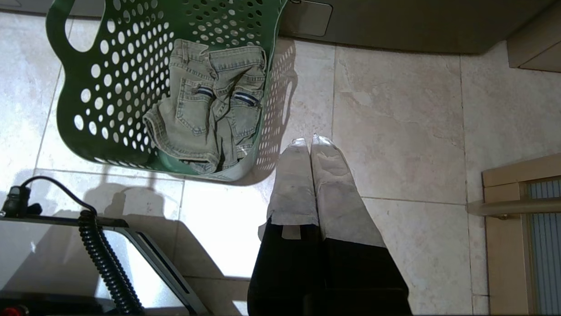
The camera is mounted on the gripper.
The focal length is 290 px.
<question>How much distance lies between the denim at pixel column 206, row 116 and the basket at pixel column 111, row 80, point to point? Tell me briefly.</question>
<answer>It comes to 205 mm.</answer>
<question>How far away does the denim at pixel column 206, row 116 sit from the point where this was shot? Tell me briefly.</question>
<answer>I'd estimate 647 mm.</answer>
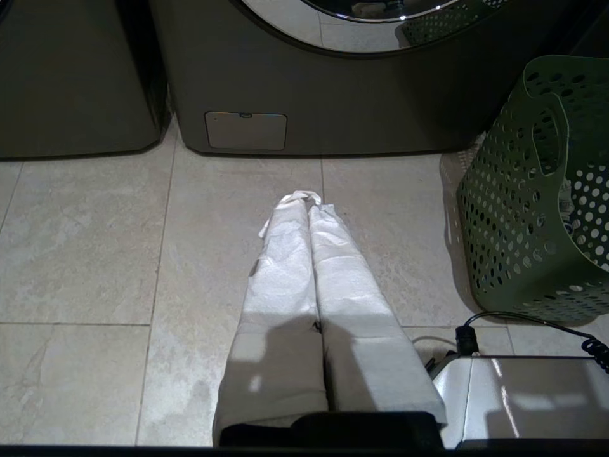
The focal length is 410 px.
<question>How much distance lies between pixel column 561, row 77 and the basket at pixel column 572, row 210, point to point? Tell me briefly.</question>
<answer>It comes to 298 mm.</answer>
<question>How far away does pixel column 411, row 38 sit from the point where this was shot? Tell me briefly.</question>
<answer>I'd estimate 670 mm.</answer>
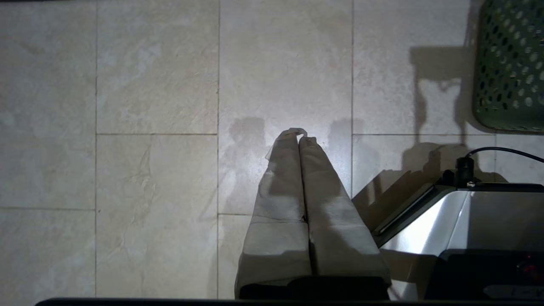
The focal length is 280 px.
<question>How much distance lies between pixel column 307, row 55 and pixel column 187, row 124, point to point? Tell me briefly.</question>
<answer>It comes to 352 mm.</answer>
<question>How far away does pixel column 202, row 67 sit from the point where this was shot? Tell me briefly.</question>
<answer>I'd estimate 708 mm.</answer>
